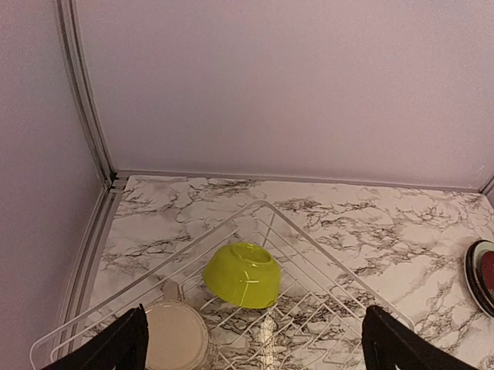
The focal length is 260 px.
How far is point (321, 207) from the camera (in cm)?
55.0
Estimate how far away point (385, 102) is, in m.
0.473
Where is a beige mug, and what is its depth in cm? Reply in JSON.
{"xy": [176, 337], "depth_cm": 20.4}
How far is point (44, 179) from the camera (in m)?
0.329
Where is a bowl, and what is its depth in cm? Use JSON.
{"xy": [243, 274], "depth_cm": 31.2}
